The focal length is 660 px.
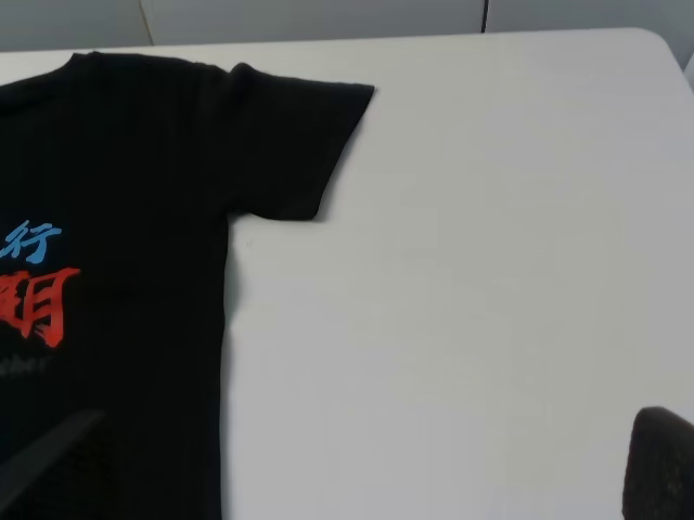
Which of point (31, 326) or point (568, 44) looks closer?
point (31, 326)

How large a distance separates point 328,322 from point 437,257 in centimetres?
9.5

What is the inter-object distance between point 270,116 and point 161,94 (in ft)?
0.361

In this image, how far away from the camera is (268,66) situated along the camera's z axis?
2.079 feet

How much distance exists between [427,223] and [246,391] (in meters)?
0.184

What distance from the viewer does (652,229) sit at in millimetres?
489

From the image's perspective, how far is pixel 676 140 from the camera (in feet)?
1.798

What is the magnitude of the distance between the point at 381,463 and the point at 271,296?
0.138 metres

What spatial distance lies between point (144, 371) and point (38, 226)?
168 millimetres

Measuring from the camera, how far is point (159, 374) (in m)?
0.422

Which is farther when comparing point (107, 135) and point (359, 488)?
point (107, 135)

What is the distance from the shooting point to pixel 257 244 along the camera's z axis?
484mm

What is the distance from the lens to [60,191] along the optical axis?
0.536 m

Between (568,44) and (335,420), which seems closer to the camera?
(335,420)

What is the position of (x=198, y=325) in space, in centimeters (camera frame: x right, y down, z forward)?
(-10.0, 4.3, 44.1)

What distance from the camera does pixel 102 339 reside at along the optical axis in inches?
17.42

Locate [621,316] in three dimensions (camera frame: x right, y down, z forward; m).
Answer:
(0.181, 0.037, 0.442)

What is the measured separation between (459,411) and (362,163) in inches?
8.90

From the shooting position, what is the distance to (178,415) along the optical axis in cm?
40.3

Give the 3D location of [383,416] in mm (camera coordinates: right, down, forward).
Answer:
(21, 94, 400)

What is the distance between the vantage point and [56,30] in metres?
0.774
